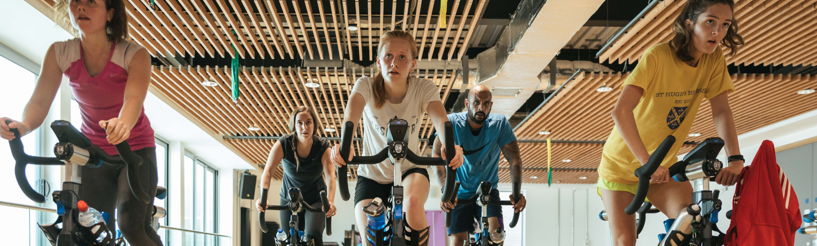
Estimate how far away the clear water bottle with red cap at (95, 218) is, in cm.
175.1
